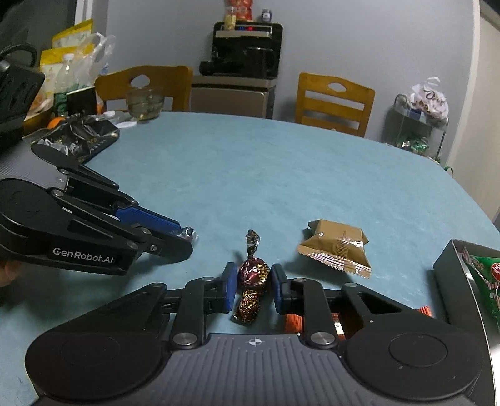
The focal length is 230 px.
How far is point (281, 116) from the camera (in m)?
1.419
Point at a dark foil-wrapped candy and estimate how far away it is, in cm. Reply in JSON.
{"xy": [254, 271], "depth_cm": 13.6}
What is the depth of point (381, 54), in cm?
102.6
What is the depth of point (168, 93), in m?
0.625
